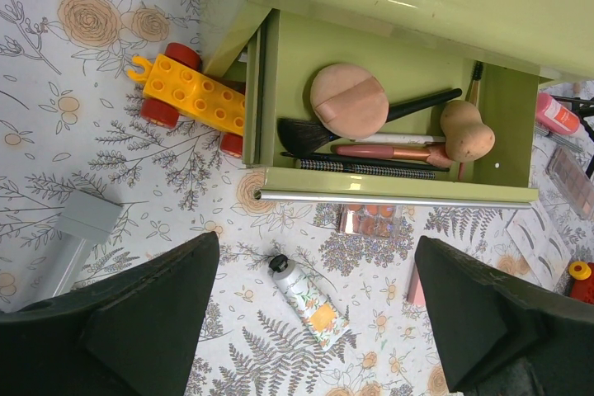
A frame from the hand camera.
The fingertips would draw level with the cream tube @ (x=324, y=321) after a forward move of 52mm.
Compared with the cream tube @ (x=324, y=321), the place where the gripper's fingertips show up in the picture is higher.
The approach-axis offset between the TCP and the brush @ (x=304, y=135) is 111mm.
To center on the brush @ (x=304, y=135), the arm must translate left.
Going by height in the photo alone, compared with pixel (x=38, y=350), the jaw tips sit higher.
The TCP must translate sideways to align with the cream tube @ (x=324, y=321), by 4mm to the right.
